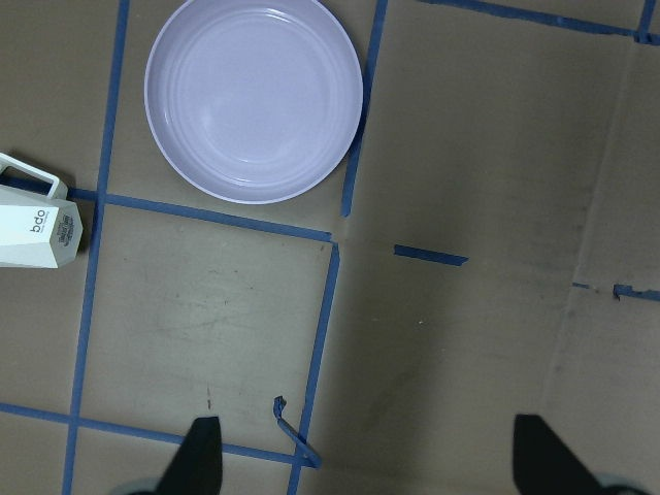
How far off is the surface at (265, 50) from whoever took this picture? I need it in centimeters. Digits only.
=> 44.8
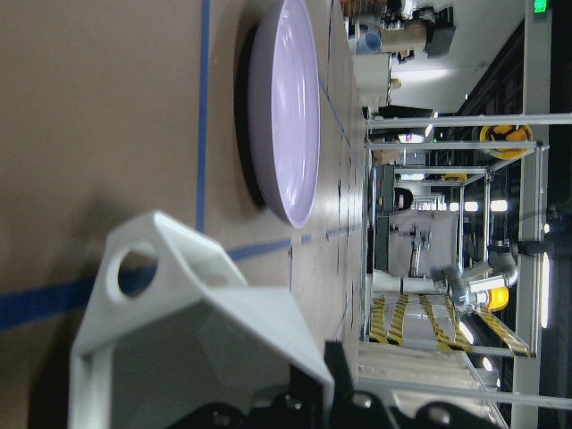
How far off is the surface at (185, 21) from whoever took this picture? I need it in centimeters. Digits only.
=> 21.3
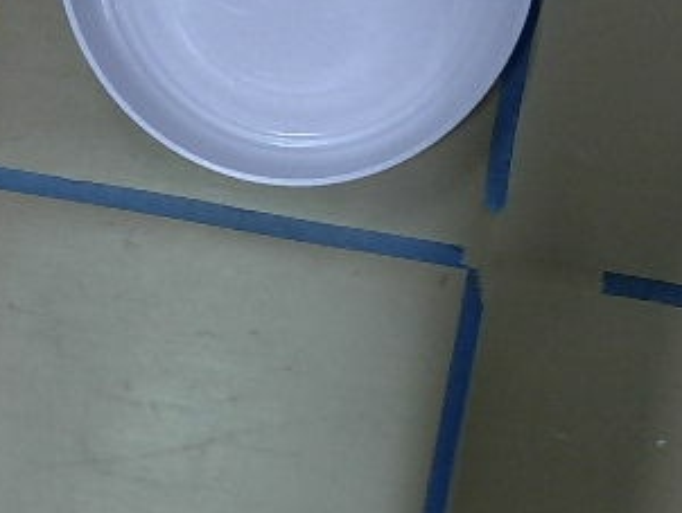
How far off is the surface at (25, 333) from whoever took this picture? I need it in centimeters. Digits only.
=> 49.1
